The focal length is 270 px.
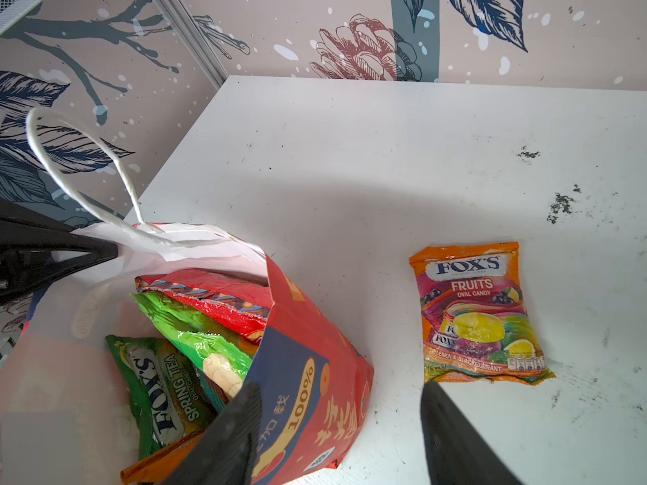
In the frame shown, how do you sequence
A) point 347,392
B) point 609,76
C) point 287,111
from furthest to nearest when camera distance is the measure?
point 287,111
point 609,76
point 347,392

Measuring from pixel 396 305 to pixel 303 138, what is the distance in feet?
1.26

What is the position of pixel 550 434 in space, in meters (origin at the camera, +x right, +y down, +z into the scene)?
(0.235, 0.185, 0.268)

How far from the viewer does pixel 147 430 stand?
0.840 feet

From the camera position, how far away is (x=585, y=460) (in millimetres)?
251

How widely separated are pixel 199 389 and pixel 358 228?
291mm

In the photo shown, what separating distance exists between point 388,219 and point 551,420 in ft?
0.97

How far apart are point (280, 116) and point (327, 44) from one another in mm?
178

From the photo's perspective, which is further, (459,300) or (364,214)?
(364,214)

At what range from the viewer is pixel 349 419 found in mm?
237

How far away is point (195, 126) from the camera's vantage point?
0.75m

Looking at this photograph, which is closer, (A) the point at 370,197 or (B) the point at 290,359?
(B) the point at 290,359

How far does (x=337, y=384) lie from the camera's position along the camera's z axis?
0.660 feet

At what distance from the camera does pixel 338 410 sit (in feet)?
0.68

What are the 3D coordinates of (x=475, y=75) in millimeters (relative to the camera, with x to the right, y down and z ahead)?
(288, -294, 489)

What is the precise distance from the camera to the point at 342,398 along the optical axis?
0.702 ft

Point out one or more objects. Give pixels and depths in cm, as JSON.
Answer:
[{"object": "red packet", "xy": [213, 289], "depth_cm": 23.6}, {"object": "green chip bag", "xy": [193, 328], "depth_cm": 23.3}, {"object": "Spring Tea pack", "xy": [163, 390], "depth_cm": 28.2}]

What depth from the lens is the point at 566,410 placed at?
27.0 cm
